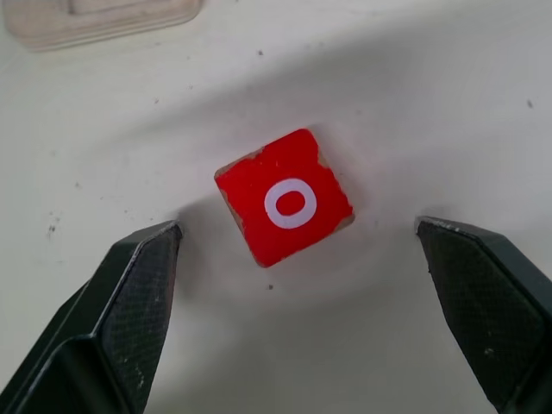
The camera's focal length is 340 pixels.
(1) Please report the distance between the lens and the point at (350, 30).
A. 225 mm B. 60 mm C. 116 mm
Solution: C. 116 mm
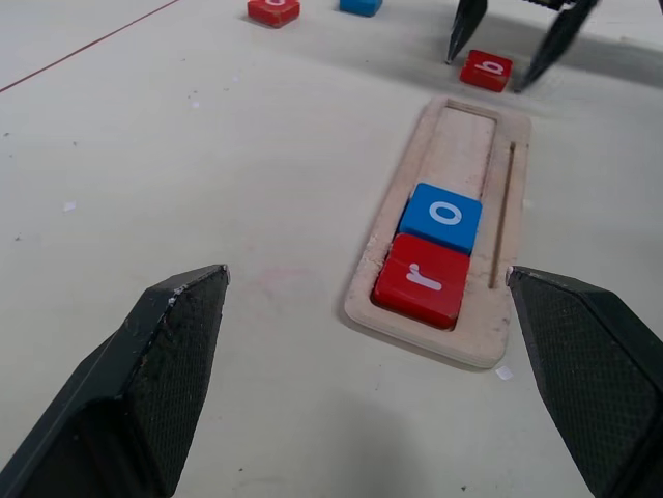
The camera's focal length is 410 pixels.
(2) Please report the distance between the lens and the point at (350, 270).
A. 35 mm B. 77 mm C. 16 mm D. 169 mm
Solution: D. 169 mm
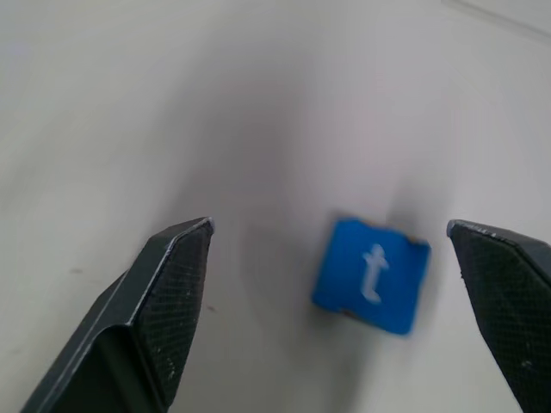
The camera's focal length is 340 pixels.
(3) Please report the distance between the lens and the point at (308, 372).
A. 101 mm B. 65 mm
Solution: A. 101 mm
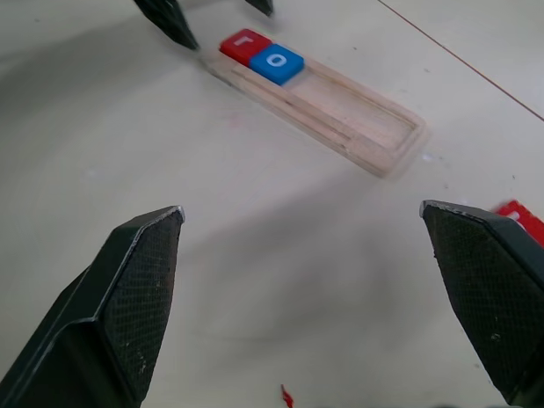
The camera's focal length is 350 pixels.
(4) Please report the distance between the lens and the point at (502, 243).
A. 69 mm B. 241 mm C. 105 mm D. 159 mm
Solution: A. 69 mm
